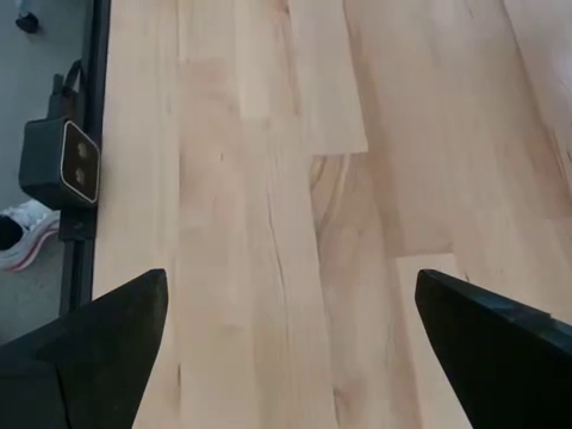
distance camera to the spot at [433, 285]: 10 centimeters
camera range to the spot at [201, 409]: 23 centimeters
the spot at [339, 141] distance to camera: 29 centimeters
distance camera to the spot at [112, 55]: 30 centimeters
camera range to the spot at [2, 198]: 108 centimeters
